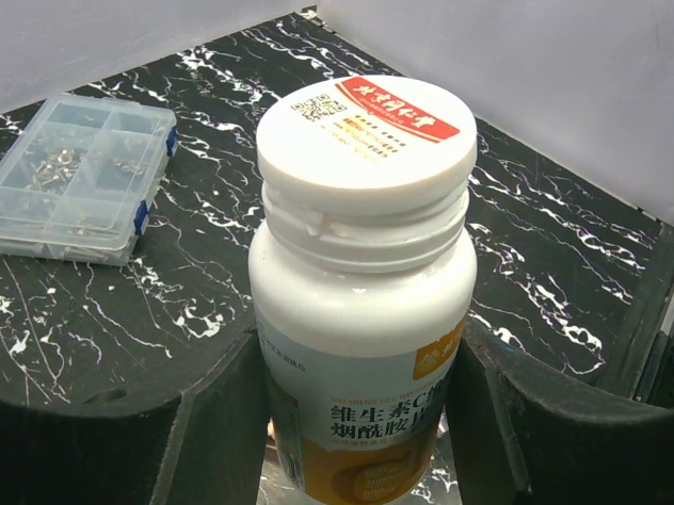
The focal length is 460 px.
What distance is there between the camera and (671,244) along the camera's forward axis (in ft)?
2.027

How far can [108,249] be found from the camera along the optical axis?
0.427 m

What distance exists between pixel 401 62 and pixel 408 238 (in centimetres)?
79.6

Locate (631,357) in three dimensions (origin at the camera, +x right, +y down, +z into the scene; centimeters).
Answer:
(31.8, 11.3, 47.4)

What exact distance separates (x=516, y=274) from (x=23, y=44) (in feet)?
2.042

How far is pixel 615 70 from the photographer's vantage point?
60.3 centimetres

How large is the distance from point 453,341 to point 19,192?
1.544 feet

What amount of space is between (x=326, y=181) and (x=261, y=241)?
0.028 metres

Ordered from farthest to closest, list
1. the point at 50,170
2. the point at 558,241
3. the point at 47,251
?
the point at 558,241
the point at 50,170
the point at 47,251

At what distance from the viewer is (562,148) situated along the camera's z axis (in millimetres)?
703

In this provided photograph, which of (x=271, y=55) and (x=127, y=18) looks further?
(x=271, y=55)

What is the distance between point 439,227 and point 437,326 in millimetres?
20

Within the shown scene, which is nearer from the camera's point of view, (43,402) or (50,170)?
(43,402)

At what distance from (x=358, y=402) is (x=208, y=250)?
0.409 metres

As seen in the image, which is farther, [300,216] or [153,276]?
[153,276]

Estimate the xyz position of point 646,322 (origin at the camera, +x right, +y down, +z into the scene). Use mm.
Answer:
(360, 81, 509)

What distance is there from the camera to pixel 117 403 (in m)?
0.071

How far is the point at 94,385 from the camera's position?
0.380 meters

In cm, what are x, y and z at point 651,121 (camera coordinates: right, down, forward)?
(43.7, -18.2, 61.0)

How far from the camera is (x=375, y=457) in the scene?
0.108 m

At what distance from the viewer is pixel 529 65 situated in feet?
2.216

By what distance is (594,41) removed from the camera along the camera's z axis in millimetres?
601

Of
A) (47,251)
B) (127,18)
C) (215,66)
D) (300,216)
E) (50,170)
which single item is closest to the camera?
(300,216)
